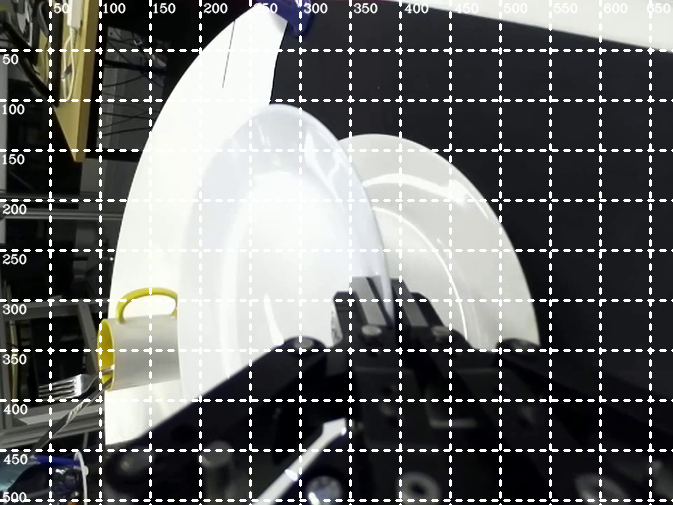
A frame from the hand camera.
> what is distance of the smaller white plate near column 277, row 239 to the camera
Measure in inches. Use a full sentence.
From where the picture was taken, the smaller white plate near column 277, row 239 is about 10 inches away.
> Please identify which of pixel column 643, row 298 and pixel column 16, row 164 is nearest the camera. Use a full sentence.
For pixel column 643, row 298 versus pixel column 16, row 164, closer to the camera is pixel column 643, row 298.
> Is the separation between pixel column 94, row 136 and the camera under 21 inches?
no
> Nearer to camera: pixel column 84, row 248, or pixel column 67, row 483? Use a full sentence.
Looking at pixel column 84, row 248 and pixel column 67, row 483, the camera sits closer to pixel column 67, row 483.
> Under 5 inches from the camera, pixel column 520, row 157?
no
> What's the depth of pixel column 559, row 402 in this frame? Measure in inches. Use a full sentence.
The distance from the camera to pixel column 559, row 402 comes out to 4 inches.
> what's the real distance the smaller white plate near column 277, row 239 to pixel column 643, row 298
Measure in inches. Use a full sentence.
The real-world distance between the smaller white plate near column 277, row 239 and pixel column 643, row 298 is approximately 6 inches.
